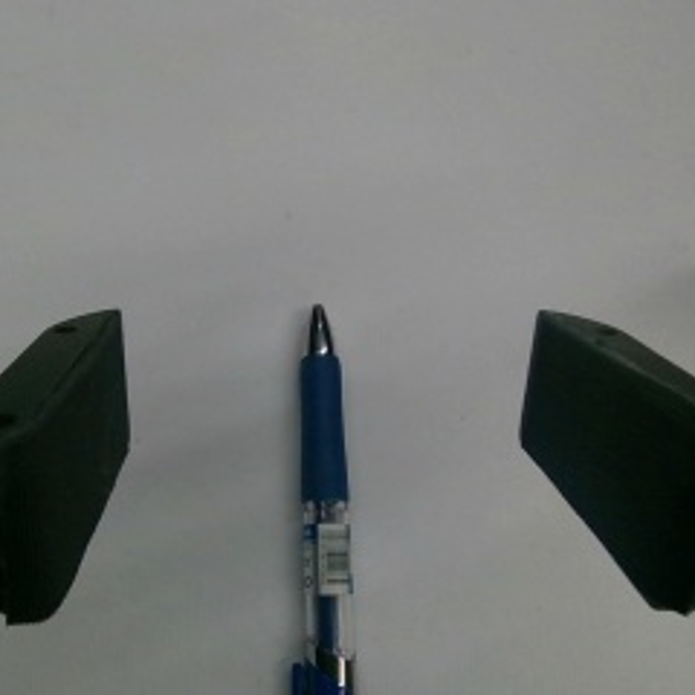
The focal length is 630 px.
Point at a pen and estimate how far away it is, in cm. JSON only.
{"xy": [325, 667], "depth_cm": 14.3}
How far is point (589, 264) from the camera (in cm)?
21.1
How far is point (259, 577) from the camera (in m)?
0.15
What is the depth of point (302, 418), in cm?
16.7
